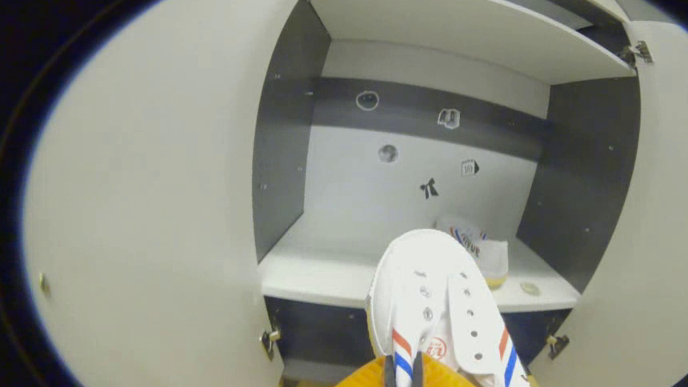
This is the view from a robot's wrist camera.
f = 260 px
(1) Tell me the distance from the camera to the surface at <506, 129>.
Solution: approximately 0.27 metres
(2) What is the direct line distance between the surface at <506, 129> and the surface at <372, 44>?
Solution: approximately 0.21 metres
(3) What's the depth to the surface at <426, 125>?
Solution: approximately 0.28 metres
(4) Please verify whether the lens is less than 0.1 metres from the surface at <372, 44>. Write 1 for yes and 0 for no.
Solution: 0
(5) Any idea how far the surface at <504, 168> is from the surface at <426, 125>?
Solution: approximately 0.12 metres
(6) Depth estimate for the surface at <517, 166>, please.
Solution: approximately 0.28 metres
